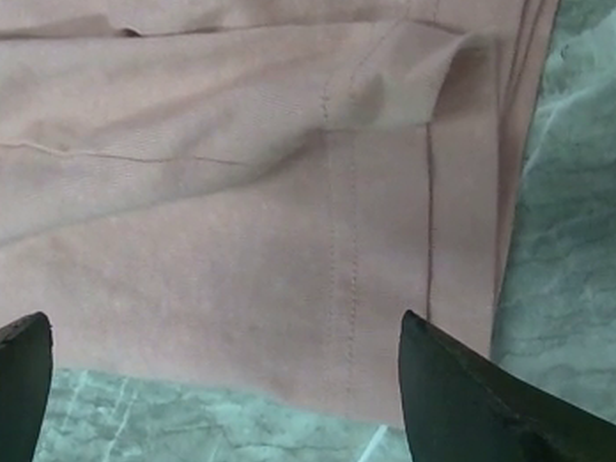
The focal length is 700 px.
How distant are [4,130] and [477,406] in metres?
0.171

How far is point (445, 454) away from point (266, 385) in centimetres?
11.2

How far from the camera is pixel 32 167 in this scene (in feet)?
0.692

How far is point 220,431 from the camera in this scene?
0.228m

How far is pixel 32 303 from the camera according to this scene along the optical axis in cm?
22.7

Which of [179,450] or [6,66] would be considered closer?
[6,66]

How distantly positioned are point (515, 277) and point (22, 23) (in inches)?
6.16

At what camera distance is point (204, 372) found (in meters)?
0.222

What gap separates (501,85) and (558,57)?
14 mm

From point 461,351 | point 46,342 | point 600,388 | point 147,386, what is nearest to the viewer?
point 461,351

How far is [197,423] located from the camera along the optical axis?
0.751ft

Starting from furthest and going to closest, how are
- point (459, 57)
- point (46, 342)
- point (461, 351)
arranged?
point (459, 57) > point (46, 342) > point (461, 351)

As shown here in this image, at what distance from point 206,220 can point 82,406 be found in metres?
0.087

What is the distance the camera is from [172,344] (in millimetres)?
221

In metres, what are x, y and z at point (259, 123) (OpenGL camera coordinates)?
(-0.014, 0.030, -0.192)

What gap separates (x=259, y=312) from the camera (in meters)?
0.211

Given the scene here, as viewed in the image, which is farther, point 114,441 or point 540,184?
point 114,441

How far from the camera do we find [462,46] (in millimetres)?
175

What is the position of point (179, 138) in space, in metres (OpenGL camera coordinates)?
(-0.037, 0.026, -0.199)

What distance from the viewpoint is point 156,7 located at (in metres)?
0.188

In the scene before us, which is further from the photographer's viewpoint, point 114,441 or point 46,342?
point 114,441

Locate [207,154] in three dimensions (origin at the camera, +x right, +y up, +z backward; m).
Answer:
(-0.029, 0.022, -0.198)

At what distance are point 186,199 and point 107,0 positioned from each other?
6.0cm
